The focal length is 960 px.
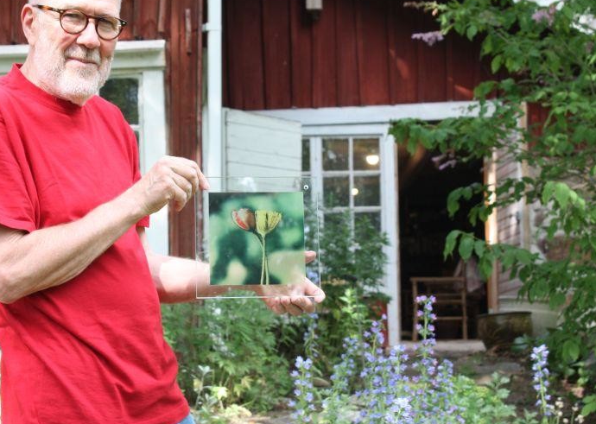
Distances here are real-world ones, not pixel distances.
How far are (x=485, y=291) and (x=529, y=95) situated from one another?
7574 millimetres

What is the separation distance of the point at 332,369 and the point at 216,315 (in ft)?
4.04

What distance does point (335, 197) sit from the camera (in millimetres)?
9077

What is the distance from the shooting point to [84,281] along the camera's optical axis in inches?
65.5

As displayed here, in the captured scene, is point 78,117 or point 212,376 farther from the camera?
point 212,376

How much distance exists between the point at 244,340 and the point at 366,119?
12.9 ft

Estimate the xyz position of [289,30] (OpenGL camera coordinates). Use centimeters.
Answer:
(-8, 176, -930)

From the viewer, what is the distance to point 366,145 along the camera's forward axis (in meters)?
9.16

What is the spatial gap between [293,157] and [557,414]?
468 centimetres

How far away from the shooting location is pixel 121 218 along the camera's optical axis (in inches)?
62.7

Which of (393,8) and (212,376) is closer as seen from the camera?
(212,376)

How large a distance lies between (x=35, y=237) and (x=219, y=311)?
4.41 m

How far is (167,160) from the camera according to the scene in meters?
1.65

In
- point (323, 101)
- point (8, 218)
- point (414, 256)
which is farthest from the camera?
point (414, 256)

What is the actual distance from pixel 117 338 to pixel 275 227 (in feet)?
1.36

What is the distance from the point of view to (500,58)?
18.2ft

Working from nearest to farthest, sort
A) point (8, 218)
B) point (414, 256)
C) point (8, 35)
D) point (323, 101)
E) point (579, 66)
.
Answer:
point (8, 218), point (579, 66), point (8, 35), point (323, 101), point (414, 256)

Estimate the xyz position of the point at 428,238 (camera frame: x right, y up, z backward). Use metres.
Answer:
(2.03, -0.42, -14.99)

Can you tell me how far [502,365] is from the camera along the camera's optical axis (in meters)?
7.51

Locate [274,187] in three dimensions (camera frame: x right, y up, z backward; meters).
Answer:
(-0.05, 0.05, -1.94)

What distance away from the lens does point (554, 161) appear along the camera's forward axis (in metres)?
5.97

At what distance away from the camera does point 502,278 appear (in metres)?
10.3

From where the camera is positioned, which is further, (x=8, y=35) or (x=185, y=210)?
(x=8, y=35)
